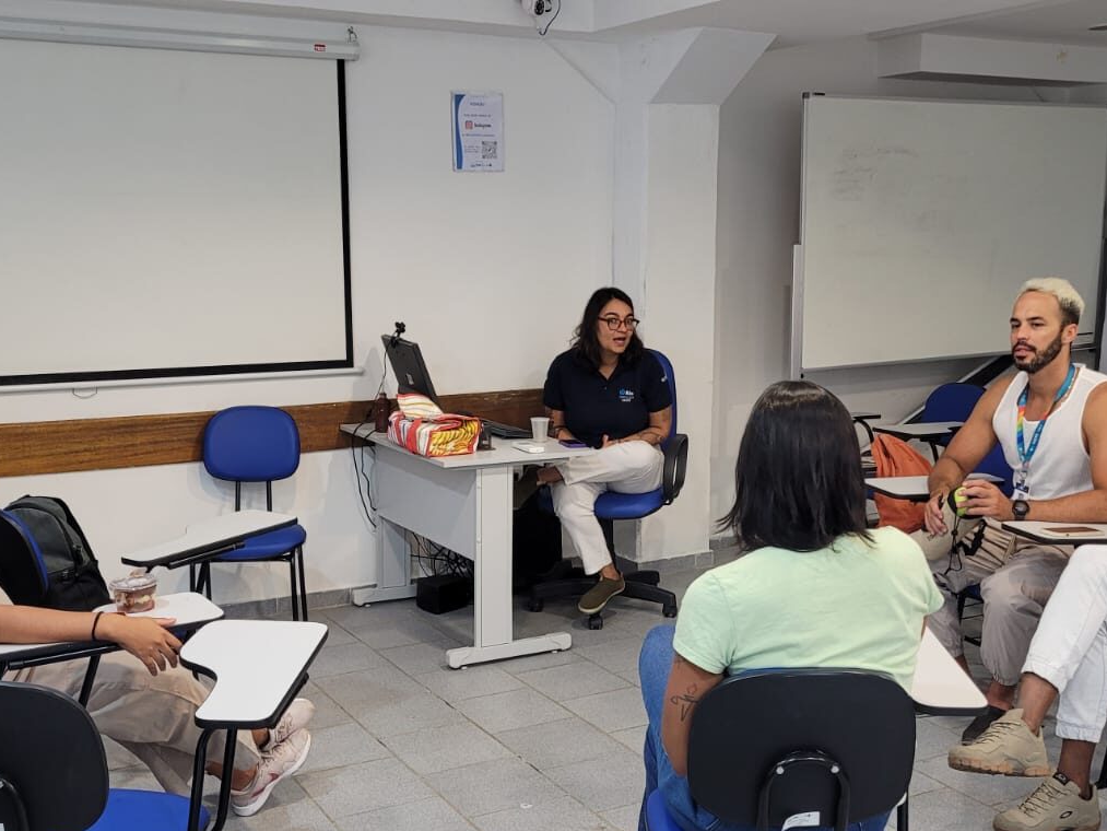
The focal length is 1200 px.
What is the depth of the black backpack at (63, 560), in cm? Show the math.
Endpoints: (31, 495), (84, 611)
True size ≈ 31.3 cm
Apparent size = √((84 - 31)² + (611 - 495)²) = 128 px
Distance = focal length × true size / apparent size = 1200 × 31.3 / 128 = 293.4 cm
